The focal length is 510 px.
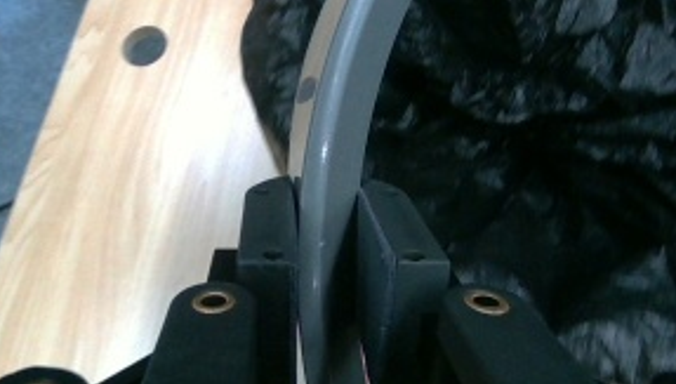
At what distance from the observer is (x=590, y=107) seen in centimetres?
24.6

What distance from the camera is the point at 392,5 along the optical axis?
95mm

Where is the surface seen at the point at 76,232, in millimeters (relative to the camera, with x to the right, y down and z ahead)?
(-253, 39, 468)

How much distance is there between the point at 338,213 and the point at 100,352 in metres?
0.422

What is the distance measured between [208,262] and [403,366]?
1.304 feet

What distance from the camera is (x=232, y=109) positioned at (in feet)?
1.651

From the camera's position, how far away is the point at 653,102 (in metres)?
0.238

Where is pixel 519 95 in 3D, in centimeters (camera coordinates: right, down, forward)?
(8.4, -4.5, 25.5)

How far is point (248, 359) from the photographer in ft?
0.201

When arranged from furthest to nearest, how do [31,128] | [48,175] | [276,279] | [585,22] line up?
[31,128], [48,175], [585,22], [276,279]

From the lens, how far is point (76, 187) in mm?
482

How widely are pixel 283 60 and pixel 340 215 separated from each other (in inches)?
5.46

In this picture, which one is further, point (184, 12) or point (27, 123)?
point (27, 123)

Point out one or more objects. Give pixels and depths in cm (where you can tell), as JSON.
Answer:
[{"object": "bin liner", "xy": [601, 135], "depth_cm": 24.3}, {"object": "ring", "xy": [330, 215]}]

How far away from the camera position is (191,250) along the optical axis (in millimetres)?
460

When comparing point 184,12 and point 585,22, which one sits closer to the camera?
point 585,22

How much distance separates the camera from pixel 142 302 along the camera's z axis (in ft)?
1.462
